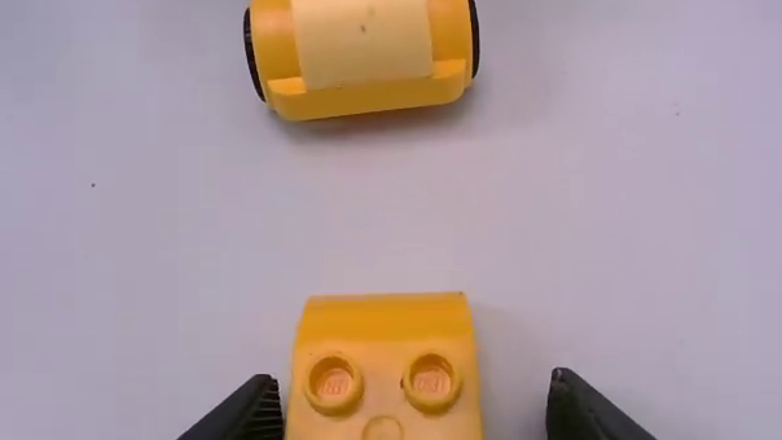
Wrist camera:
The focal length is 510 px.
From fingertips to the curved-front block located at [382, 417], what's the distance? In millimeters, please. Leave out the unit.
17
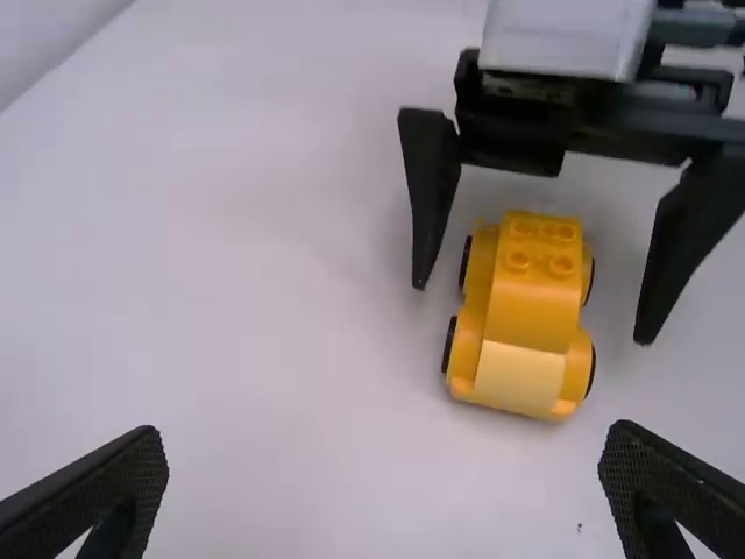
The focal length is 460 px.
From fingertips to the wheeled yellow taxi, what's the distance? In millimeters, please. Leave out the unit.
94
